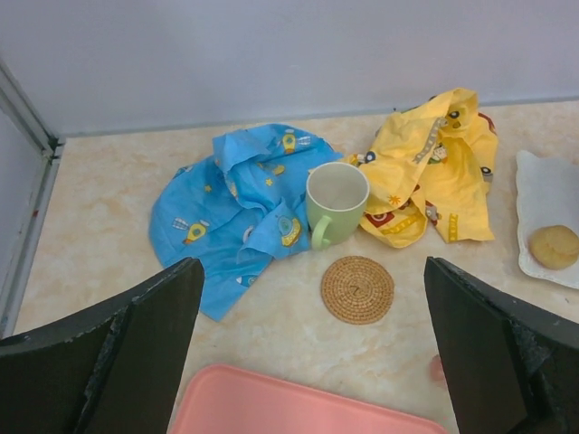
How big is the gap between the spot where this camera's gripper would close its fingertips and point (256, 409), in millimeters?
358

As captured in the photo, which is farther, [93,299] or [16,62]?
[16,62]

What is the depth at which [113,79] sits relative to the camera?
2.112 feet

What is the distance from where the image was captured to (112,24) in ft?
1.875

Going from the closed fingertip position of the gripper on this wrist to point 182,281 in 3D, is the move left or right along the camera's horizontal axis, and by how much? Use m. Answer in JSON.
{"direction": "left", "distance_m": 0.043}

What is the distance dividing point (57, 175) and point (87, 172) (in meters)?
0.046

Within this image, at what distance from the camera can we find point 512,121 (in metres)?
0.720

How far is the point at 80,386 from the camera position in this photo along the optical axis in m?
0.075

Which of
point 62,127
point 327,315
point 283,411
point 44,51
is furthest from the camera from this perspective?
point 62,127

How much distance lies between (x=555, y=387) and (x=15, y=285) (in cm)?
69.1

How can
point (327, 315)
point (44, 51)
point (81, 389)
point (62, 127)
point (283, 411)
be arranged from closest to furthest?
point (81, 389) < point (283, 411) < point (327, 315) < point (44, 51) < point (62, 127)

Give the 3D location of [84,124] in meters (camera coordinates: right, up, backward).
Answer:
(-0.361, 0.164, -0.708)

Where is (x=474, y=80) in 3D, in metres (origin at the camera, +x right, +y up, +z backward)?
(0.353, 0.260, -0.721)

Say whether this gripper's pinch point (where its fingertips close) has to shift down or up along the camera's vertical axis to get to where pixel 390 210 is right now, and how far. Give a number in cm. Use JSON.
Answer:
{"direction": "up", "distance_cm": 2.9}

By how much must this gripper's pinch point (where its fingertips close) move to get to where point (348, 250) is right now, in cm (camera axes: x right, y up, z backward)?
(7.8, -3.0, -41.4)

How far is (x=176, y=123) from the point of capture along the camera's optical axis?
0.728 m

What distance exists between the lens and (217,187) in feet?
1.967

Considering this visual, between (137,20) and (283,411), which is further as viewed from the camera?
(137,20)

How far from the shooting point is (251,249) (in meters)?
0.503

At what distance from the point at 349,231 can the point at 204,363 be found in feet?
0.821

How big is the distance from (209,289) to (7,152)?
1.334ft

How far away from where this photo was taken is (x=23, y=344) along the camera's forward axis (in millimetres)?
73

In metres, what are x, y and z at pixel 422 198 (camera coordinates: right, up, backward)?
(0.203, 0.028, -0.583)

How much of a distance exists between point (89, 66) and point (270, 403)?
560mm

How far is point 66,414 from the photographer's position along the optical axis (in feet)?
0.234

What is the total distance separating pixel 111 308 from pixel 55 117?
2.361 ft

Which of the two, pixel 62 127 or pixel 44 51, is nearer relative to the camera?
pixel 44 51
